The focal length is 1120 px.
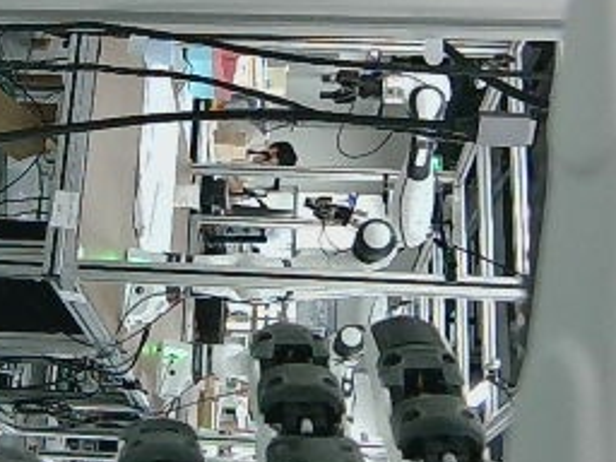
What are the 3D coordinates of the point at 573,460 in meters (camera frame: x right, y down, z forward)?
(0.018, 0.015, 0.078)

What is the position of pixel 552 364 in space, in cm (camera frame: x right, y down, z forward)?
(1.7, 0.9, 8.1)

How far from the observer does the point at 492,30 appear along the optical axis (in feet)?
1.563

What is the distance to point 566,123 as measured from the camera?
0.084 metres

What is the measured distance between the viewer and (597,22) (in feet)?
0.270

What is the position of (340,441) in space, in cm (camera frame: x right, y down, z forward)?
(0.5, 3.6, 19.6)

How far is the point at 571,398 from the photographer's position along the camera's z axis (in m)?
0.079

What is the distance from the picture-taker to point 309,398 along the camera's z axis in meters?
0.221

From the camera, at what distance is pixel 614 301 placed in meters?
0.077

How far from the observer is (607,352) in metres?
0.077

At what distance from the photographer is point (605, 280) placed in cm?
7.8

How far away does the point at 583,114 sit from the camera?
0.082 m
